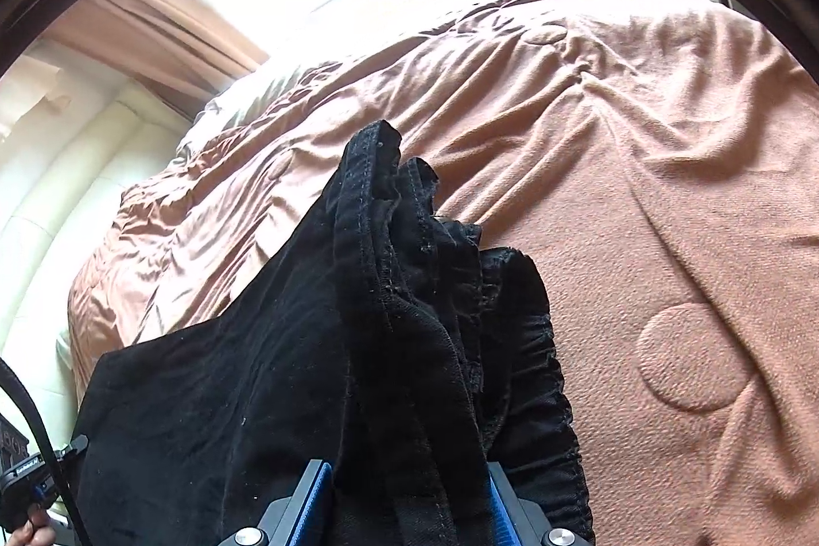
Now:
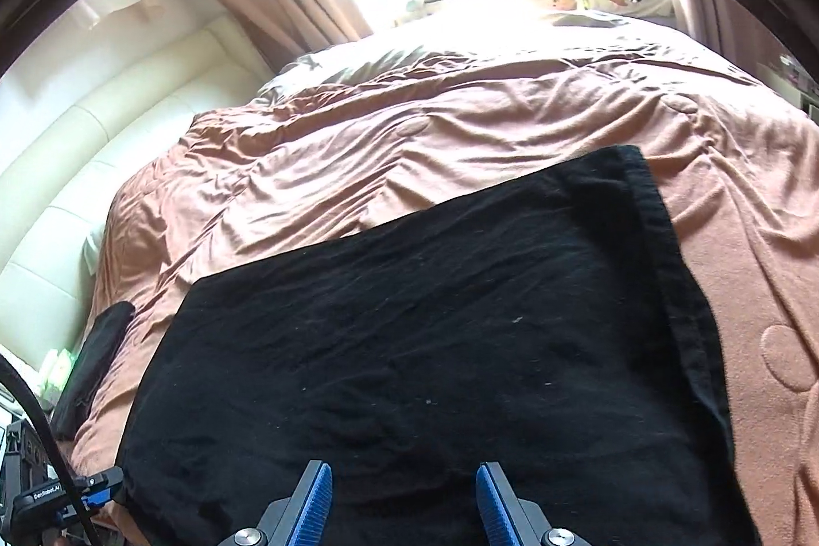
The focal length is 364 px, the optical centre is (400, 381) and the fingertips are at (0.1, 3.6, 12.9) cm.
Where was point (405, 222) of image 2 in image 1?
[250, 291]
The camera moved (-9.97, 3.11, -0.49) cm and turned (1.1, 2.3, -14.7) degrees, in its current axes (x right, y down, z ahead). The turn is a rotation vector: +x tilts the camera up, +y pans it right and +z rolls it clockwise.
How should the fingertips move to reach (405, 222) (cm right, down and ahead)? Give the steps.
Match in image 1: (250, 291)
Lens distortion: too large to triangulate
Estimated depth: about 23.1 cm
Right of the camera: about 0.3 cm
Down from the camera: about -10.8 cm
Offset = (right, down, depth) - fingertips = (0.3, -10.8, 23.1) - (0.1, 3.6, 12.9) = (0.2, -14.4, 10.2) cm
Is that point where the fingertips would close? no
